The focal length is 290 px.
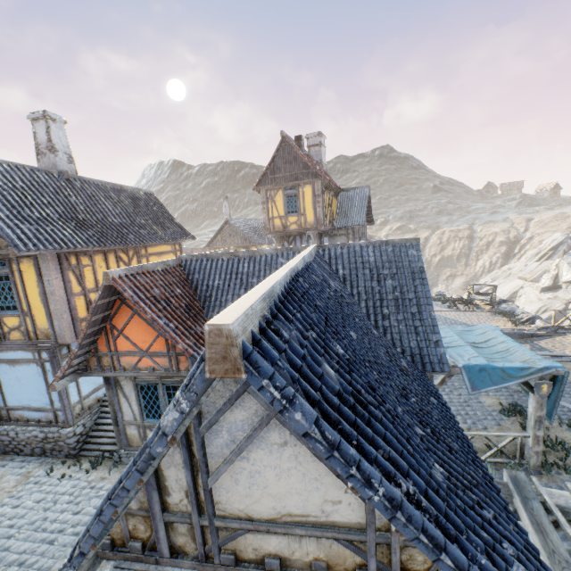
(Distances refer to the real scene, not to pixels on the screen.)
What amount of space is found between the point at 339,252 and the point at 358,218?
45.4ft

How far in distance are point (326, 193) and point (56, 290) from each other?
15.6m

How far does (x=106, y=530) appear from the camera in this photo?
2.27m

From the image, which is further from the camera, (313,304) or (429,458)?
(313,304)

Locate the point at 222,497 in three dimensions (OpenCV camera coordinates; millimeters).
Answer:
(-642, 2164, 2916)

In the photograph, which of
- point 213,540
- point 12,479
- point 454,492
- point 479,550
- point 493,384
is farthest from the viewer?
point 12,479

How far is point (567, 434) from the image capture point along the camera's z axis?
8961 mm

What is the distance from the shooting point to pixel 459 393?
11.6 meters

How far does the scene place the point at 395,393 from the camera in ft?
12.6

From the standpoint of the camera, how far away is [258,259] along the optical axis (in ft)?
30.5

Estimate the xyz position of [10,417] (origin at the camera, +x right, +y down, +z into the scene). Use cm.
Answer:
(-981, 469, 1018)

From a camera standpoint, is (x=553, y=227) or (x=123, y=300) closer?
(x=123, y=300)

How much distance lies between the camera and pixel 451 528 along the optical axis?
6.49 feet

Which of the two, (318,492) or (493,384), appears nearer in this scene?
(318,492)

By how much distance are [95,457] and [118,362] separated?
4.02 metres

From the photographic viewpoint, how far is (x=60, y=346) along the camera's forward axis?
956cm

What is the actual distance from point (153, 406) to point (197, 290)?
12.5ft

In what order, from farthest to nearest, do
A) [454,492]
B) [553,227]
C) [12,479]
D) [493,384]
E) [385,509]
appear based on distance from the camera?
[553,227] > [12,479] > [493,384] > [454,492] > [385,509]

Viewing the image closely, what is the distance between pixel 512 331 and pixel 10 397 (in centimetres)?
2433

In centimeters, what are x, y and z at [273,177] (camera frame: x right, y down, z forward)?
(-79, -705, 1873)

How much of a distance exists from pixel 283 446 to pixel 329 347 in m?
1.03

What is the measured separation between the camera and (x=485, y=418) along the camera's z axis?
32.7 feet

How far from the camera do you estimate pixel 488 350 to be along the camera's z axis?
854 centimetres
